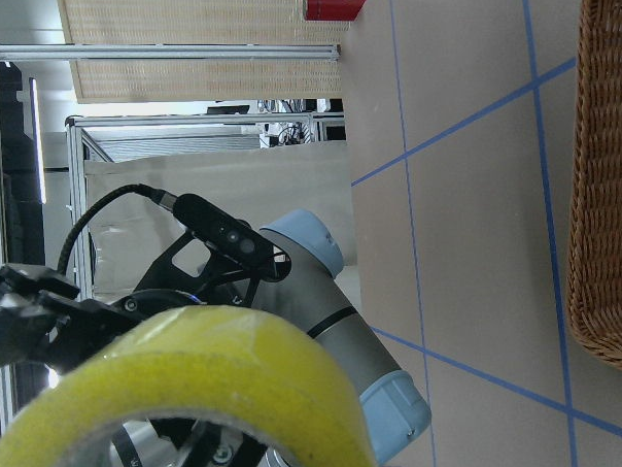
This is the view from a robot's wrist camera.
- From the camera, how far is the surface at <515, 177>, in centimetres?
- That's 63.8 centimetres.
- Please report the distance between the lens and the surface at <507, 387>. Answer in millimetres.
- Roughly 692 millimetres.
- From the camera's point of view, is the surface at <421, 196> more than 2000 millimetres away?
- No
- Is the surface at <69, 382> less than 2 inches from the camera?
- No
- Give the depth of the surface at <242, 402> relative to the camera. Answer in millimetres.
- The depth is 93 millimetres.
